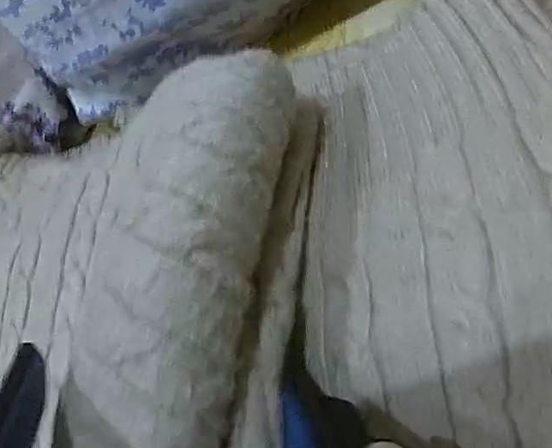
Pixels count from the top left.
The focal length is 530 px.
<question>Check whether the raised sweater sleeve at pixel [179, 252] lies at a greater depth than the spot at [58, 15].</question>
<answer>No.</answer>
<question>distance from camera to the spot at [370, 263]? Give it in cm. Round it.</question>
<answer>12 centimeters.</answer>
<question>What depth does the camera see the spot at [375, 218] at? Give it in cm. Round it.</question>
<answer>12 centimeters.</answer>
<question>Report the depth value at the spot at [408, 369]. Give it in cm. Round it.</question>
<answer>10 centimeters.</answer>
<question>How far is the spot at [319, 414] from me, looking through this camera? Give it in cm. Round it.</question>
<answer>9 centimeters.</answer>
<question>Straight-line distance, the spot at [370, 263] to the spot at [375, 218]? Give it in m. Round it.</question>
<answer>0.01 meters.</answer>
